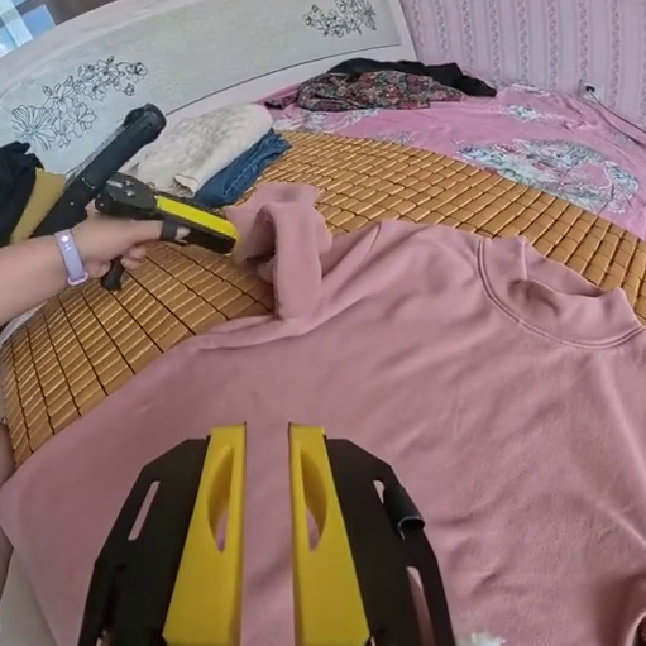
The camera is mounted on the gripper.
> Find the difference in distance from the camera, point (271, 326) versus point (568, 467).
Around 126 mm deeper.
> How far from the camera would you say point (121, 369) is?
About 356 mm.
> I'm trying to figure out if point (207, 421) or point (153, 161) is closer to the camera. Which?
Should be point (207, 421).
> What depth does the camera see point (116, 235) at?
Its depth is about 316 mm.
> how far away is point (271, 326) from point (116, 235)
Looks like 179 mm.
